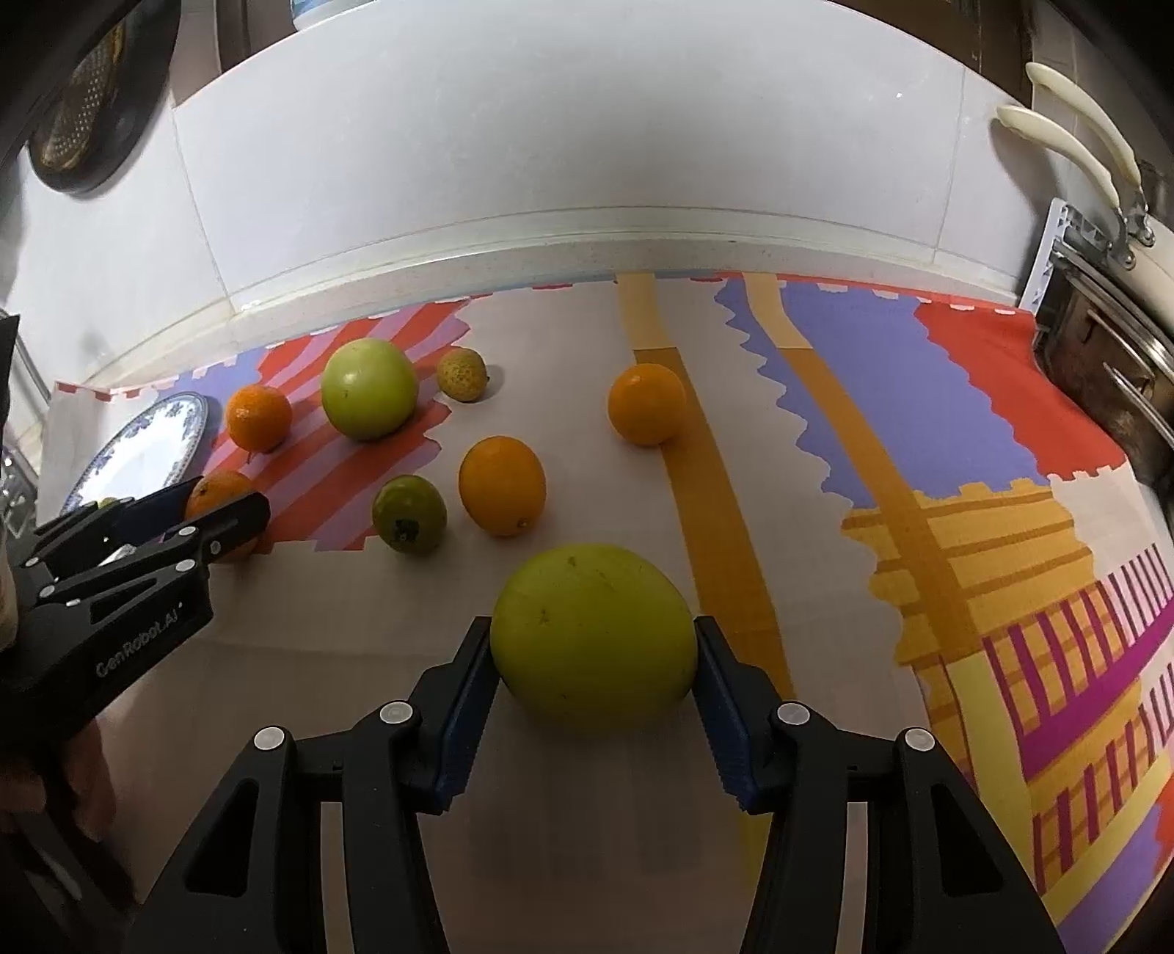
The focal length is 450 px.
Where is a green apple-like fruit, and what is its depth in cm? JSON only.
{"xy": [368, 379], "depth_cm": 18.2}
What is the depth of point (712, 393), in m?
0.21
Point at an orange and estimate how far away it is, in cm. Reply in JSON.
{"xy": [499, 481], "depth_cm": 14.9}
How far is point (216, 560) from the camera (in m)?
0.12
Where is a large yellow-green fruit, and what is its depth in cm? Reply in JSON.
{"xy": [593, 641], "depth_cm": 8.9}
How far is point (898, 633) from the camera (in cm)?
12.9
